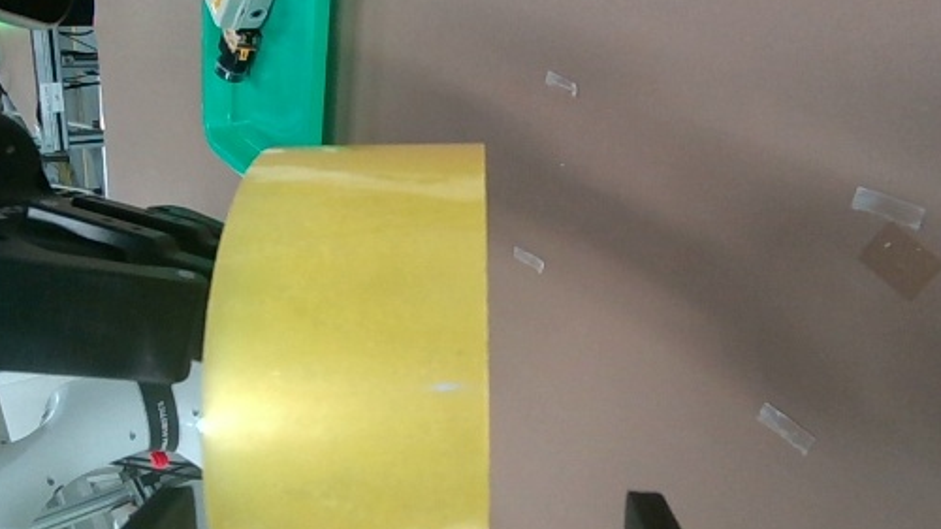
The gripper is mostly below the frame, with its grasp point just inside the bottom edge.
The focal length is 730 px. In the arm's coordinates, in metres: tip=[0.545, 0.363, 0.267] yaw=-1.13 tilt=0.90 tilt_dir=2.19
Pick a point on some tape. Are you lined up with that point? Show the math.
Tape: at (772, 418)
Spot straight below the gripper: (417, 509)
Error right in the image: about -0.053 m, after correcting for the viewing angle (in raw pixels, the point is right of the landing spot)
Error up in the image: about -0.096 m, after correcting for the viewing angle (in raw pixels, the point is above the landing spot)
Image right, in the arm's axes = (cos(yaw), sin(yaw)) = (cos(-1.13), sin(-1.13)) = (0.427, -0.904)
Image up, in the arm's axes = (-sin(yaw), cos(yaw)) = (0.904, 0.427)
Move = error right * image right + error up * image up = -0.053 * (0.427, -0.904) + (-0.096) * (0.904, 0.427) = (-0.109, 0.007) m
Target = tip + move = (0.545, 0.363) + (-0.109, 0.007) = (0.436, 0.370) m
Length of the move = sqrt((-0.109)^2 + 0.007^2) = 0.109 m
Lined up (within 0.02 m)? 0.109 >= 0.02, so no
